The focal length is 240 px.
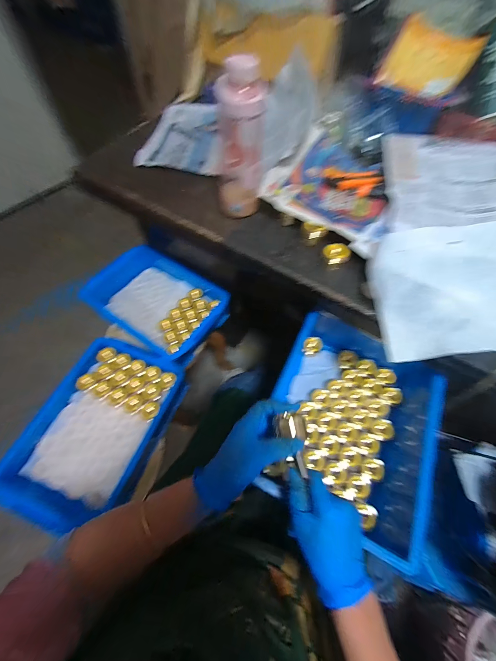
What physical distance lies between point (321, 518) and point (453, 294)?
0.364m

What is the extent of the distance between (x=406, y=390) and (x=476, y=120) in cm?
63.3

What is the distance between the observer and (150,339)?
66.4 cm

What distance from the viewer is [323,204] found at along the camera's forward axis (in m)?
0.486

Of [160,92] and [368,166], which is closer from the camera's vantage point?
[368,166]

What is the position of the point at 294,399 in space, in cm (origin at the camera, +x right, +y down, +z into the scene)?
(9.9, 14.7, 51.8)

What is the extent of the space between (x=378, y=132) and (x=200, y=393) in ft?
3.435

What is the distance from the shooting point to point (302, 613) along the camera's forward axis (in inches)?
13.19

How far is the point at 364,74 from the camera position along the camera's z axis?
56.2 cm

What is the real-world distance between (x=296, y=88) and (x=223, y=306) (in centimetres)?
51.4

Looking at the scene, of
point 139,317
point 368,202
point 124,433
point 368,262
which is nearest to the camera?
point 368,262

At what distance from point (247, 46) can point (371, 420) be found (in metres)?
0.878

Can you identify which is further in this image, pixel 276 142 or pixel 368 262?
pixel 276 142

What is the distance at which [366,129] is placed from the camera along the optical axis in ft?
1.938

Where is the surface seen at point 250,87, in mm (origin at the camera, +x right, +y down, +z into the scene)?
(3, -333, 333)

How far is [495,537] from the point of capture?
429mm

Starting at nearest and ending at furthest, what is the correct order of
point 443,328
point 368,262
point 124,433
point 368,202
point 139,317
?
point 443,328, point 368,262, point 368,202, point 124,433, point 139,317

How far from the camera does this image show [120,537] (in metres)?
0.281

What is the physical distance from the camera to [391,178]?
1.569ft

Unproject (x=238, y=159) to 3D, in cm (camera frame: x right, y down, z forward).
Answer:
(-1.7, -30.3, 42.9)

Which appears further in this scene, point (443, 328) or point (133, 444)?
point (133, 444)

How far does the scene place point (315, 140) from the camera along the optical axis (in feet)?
1.759

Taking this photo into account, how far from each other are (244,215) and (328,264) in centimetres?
19.0
